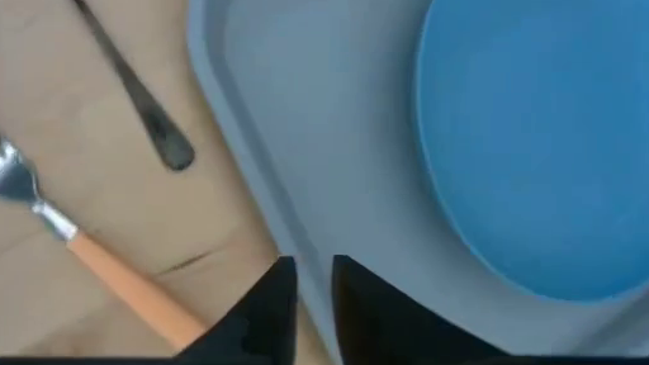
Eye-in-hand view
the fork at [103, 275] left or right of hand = left
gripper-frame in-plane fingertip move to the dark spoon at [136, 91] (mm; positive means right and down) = [-81, -37]
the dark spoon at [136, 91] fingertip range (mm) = 152
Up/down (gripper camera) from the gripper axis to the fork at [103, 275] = down
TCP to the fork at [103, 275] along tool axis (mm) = 88
